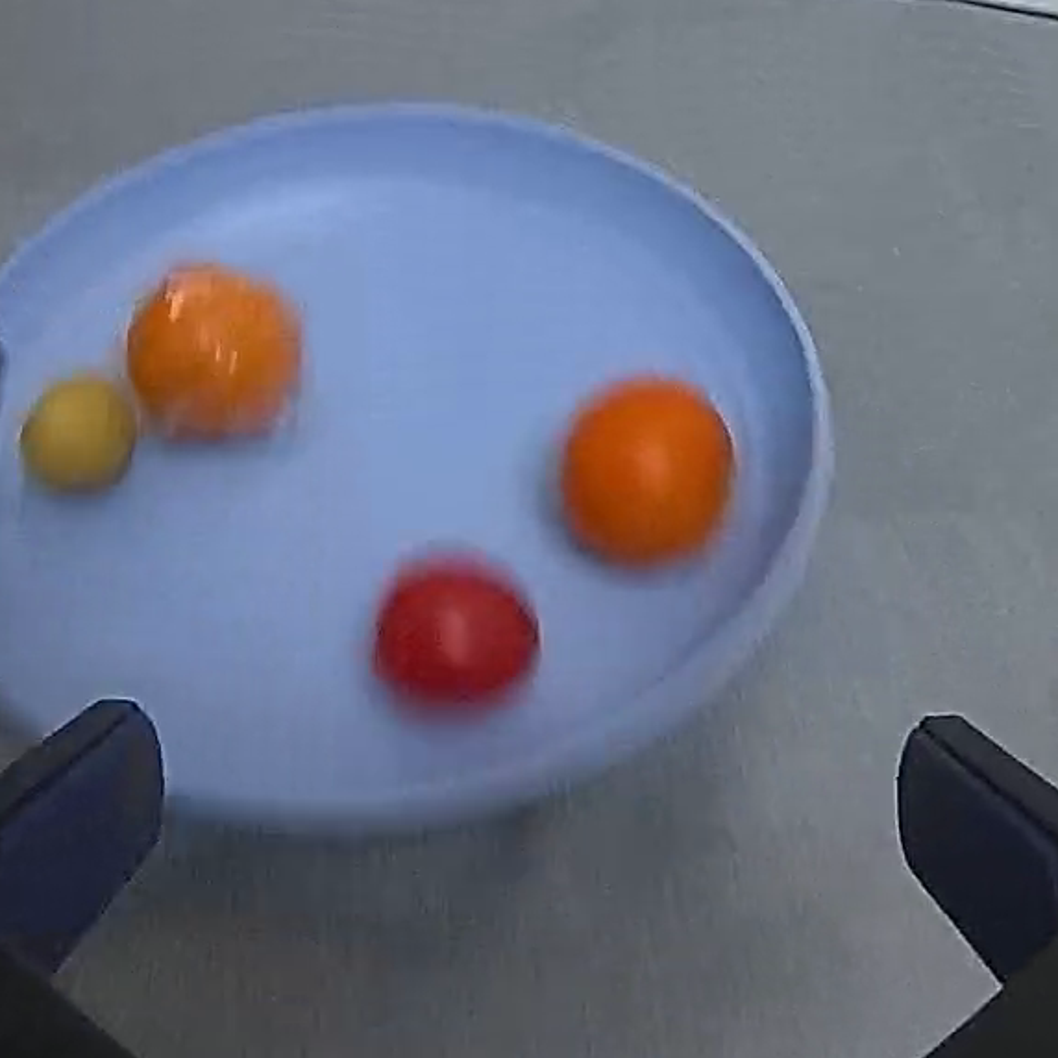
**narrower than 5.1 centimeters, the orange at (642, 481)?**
yes

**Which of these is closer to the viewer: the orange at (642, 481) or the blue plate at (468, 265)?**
the orange

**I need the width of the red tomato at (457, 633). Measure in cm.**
That'd be about 3.0 centimeters.

